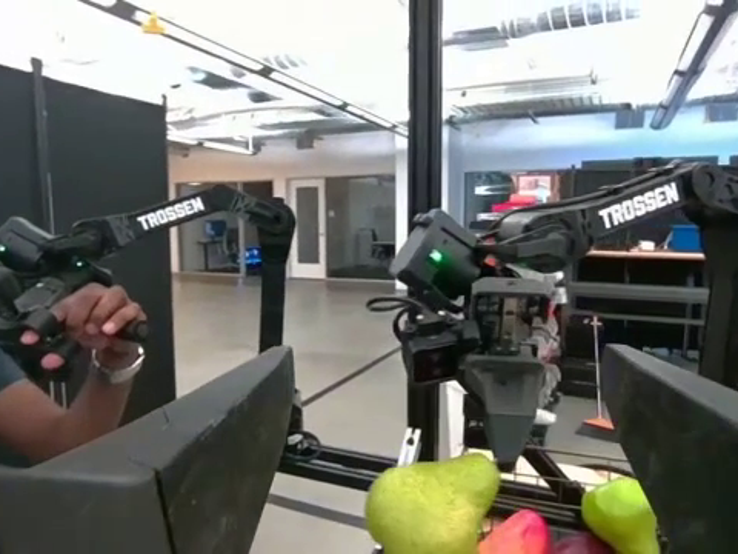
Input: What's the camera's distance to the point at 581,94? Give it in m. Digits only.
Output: 4.47
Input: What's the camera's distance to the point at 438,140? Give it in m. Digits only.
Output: 0.61
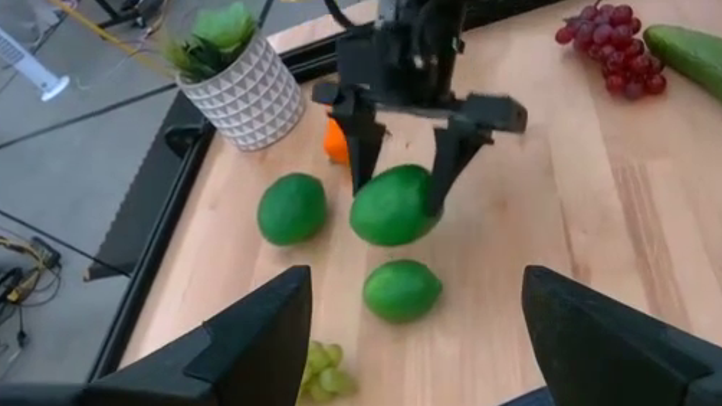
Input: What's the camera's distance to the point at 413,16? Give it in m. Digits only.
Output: 0.32
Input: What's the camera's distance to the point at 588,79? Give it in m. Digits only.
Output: 0.48
